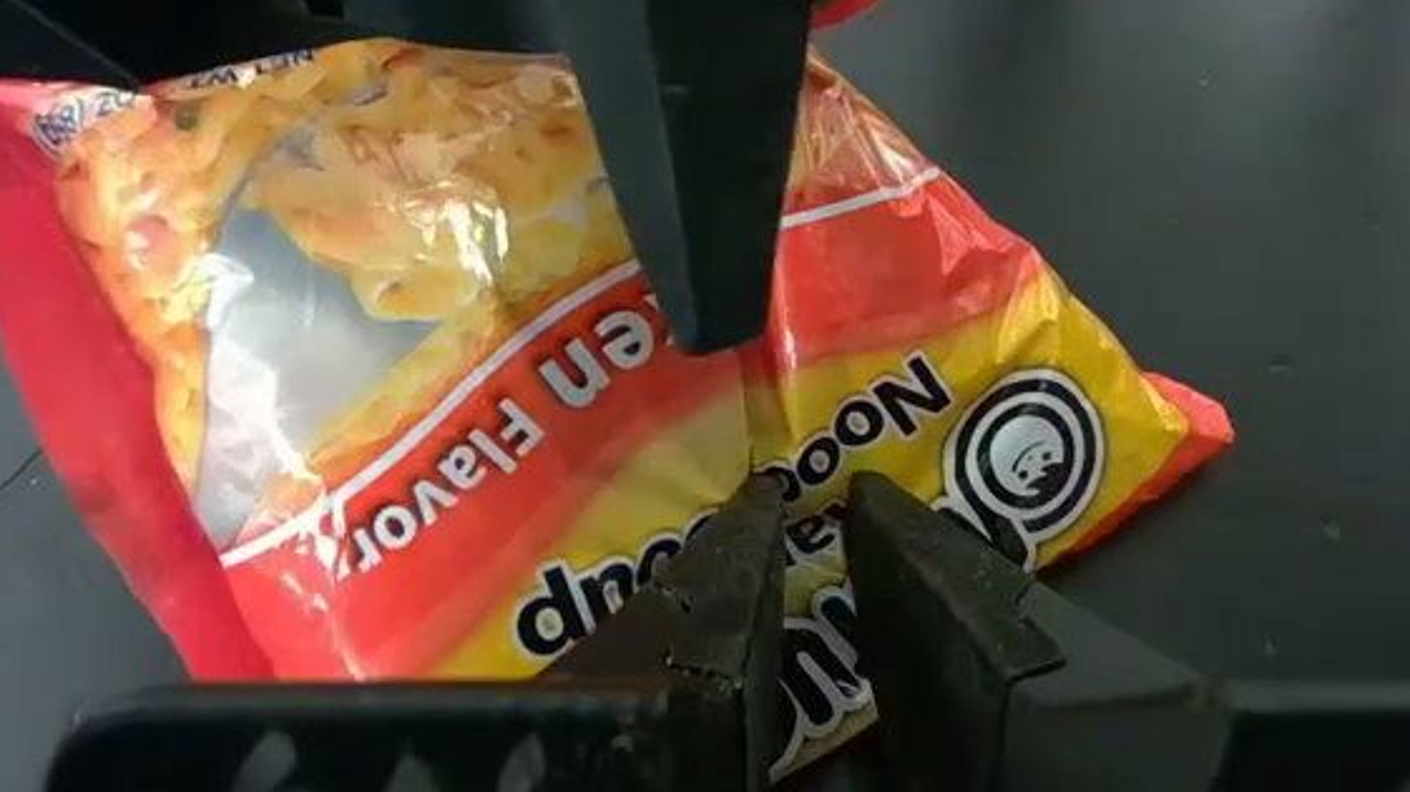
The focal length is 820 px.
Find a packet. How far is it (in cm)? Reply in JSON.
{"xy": [393, 438], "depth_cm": 7.9}
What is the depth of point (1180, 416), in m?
0.114
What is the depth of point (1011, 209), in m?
0.152
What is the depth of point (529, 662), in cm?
8.1
